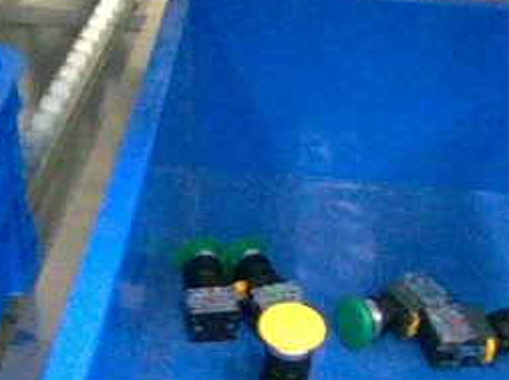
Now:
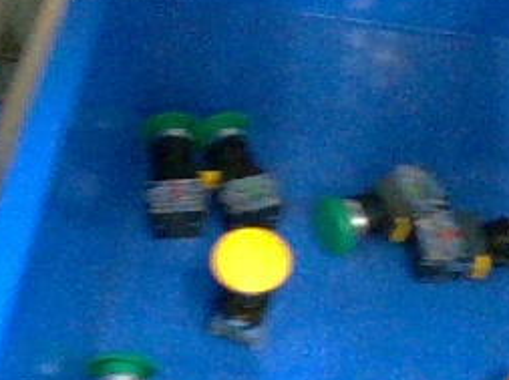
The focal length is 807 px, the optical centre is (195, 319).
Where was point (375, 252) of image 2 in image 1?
[391, 346]
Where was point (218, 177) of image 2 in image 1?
[247, 287]
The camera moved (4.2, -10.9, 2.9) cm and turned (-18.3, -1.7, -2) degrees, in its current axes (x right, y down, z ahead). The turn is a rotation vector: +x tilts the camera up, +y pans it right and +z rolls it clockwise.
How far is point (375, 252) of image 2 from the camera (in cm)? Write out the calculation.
Same point in image 1: (391, 346)
Lens distortion: small
Without the rotation = (391, 346) rotated by (18.3, 1.7, 2) degrees = (429, 89)
Disparity in y = 89 - 252 = -163 px
Pixels from centre = 89 - 319 = -230 px
Depth = (focal length · move down - pixels from centre · move ahead) / disparity = (807 · (-10.9) - (-230) · 2.9) / (-163) = (-8796.3 - (-667)) / (-163) = -8129.3 / (-163) = 49.9 cm
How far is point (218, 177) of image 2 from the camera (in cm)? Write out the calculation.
Same point in image 1: (247, 287)
Lens distortion: small
Without the rotation = (247, 287) rotated by (18.3, 1.7, 2) degrees = (282, 18)
Disparity in y = 18 - 177 = -159 px
Pixels from centre = 18 - 319 = -301 px
Depth = (focal length · move down - pixels from centre · move ahead) / disparity = (807 · (-10.9) - (-301) · 2.9) / (-159) = (-8796.3 - (-872.9)) / (-159) = -7923.4 / (-159) = 49.8 cm
